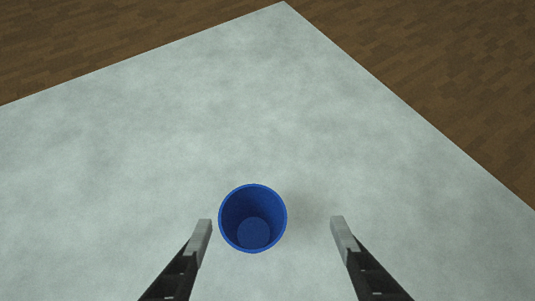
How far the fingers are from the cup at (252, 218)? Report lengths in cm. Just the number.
19.5
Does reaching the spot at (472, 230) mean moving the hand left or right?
right
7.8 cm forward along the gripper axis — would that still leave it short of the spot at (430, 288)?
yes
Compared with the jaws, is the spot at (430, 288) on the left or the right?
right
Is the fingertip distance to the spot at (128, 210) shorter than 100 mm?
no
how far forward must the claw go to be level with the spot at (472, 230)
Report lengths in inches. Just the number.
6.5
